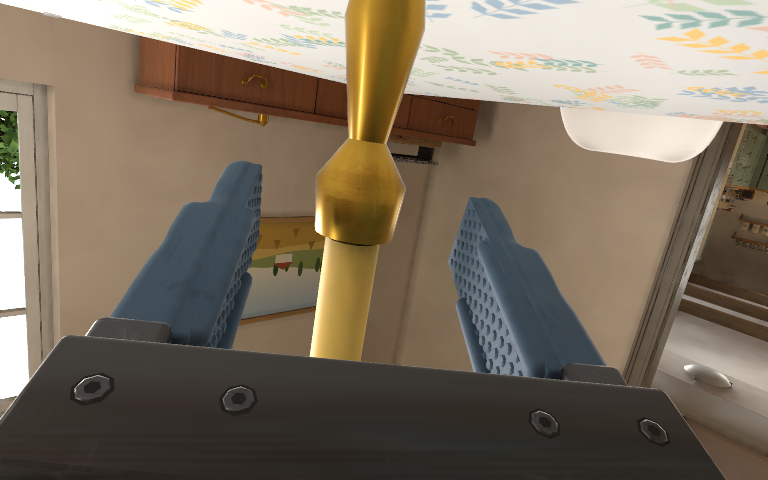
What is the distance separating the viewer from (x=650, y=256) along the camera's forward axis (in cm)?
195.5

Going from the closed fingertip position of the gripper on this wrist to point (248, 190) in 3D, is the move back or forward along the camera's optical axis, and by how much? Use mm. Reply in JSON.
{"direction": "back", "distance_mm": 28}

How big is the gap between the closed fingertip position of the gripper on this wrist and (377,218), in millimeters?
6

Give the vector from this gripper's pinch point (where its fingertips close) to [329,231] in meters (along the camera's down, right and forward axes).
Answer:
(0.005, -0.012, 0.004)

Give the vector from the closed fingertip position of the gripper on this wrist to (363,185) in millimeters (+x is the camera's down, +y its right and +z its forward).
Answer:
(-10, 0, -3)

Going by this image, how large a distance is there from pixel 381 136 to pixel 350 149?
0.01 meters

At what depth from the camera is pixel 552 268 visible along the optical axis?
2.29 meters

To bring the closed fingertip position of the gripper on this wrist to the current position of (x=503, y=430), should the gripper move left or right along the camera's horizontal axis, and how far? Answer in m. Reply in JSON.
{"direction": "right", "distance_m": 0.024}

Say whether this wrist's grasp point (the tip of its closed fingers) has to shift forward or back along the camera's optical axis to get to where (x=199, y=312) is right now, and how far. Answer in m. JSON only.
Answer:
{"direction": "back", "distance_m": 0.069}

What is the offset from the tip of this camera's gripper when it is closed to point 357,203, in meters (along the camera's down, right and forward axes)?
(-0.004, -0.002, -0.002)

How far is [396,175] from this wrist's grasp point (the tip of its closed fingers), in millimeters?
20

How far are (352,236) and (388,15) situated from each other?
2.83 inches

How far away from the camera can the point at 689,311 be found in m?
5.62

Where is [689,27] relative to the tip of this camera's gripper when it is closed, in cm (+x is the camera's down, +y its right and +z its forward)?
(-13.1, 20.8, 13.9)

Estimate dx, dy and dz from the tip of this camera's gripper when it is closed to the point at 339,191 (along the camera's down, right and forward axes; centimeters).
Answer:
(-0.8, -0.8, -0.2)

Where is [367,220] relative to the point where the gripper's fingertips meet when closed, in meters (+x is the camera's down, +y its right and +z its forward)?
(0.001, 0.002, 0.001)

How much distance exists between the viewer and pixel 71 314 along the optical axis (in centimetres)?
174.2

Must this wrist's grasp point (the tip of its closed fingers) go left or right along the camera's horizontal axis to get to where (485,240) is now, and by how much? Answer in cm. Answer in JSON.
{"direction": "right", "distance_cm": 3.7}

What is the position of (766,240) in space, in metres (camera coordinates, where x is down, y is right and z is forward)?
(0.008, 6.195, 7.201)
